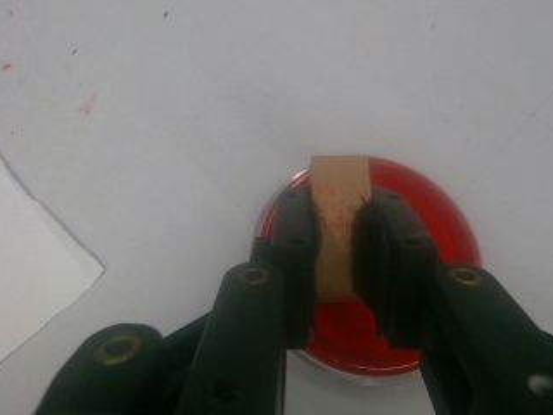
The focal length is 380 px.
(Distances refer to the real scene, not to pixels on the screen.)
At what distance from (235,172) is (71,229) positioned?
0.063 m

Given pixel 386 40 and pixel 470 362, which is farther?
pixel 386 40

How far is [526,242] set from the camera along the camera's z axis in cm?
14.3

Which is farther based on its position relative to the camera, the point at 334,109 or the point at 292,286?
the point at 334,109

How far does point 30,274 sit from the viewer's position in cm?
13.6

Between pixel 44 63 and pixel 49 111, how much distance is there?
0.090 ft

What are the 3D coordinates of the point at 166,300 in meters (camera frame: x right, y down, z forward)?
(-0.038, 0.032, 0.133)

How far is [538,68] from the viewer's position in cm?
18.1

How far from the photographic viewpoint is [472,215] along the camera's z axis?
5.80 inches

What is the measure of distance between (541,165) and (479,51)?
0.069 m

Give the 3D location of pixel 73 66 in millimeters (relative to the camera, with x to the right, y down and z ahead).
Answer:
(-90, -63, 174)

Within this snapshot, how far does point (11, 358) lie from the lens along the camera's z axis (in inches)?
4.94

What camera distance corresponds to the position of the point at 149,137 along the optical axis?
16.0 centimetres

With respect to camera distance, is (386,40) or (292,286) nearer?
(292,286)

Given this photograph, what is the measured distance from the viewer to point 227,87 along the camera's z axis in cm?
17.2

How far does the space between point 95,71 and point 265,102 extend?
0.077 meters

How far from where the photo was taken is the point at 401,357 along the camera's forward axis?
0.111 metres
